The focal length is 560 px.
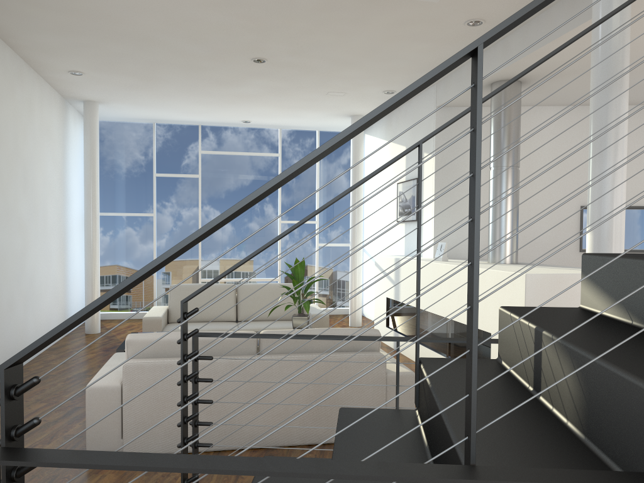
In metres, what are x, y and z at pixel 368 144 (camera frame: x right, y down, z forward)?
(0.59, -1.40, 7.02)

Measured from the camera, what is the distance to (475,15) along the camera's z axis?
343cm

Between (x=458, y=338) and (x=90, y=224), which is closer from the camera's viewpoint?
(x=458, y=338)

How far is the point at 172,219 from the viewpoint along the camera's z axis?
6947 millimetres

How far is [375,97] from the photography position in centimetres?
549

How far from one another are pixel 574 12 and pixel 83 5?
2.83 metres

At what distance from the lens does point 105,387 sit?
8.49 feet

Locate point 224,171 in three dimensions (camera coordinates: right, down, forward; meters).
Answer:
(-1.24, -1.07, 7.05)

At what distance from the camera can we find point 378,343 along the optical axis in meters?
2.89

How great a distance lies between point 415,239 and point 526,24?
2353 millimetres

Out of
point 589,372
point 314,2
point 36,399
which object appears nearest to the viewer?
point 589,372

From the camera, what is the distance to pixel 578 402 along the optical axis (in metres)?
1.08

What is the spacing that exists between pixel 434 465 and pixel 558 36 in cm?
312

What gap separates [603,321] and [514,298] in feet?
5.78

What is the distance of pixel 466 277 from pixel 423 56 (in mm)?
1732

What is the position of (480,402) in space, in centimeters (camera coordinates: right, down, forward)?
(36, 34, 127)

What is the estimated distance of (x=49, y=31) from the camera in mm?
3764

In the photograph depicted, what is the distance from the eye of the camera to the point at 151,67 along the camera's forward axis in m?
4.56

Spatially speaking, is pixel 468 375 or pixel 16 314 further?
pixel 16 314

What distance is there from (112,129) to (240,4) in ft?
13.2

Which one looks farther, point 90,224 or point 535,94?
point 90,224

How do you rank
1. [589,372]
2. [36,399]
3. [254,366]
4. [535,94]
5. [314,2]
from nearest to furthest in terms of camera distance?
[589,372] < [254,366] < [314,2] < [36,399] < [535,94]

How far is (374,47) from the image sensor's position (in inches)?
159
